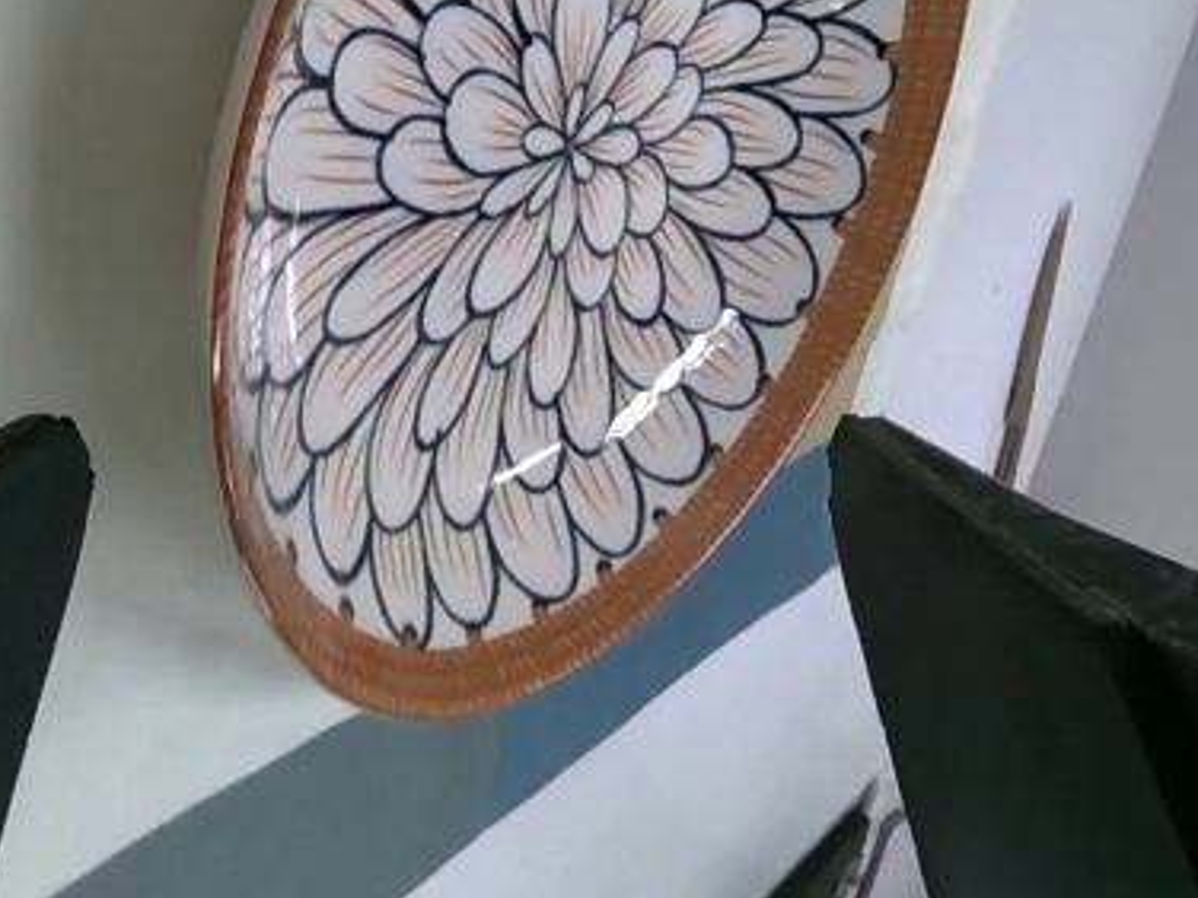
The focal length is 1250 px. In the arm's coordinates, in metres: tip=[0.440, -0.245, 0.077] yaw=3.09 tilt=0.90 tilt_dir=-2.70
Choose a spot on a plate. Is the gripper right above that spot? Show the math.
Plate: at (591, 84)
Going straight down, the gripper lands at: (232, 324)
Error right in the image ≈ 0.088 m
Error up in the image ≈ 0.011 m
Image right, in the arm's axes = (cos(yaw), sin(yaw)) = (cos(3.09), sin(3.09)) = (-0.999, 0.052)
Image up, in the arm's axes = (-sin(yaw), cos(yaw)) = (-0.052, -0.999)
Move = error right × image right + error up × image up = 0.088 × (-0.999, 0.052) + 0.011 × (-0.052, -0.999) = (-0.088, -0.006) m
Goal = tip + move = (0.440, -0.245) + (-0.088, -0.006) = (0.352, -0.251) m
Length of the move = √((-0.088)² + (-0.006)²) = 0.088 m
Lined up (within 0.02 m)? 0.088 ≥ 0.02, so no
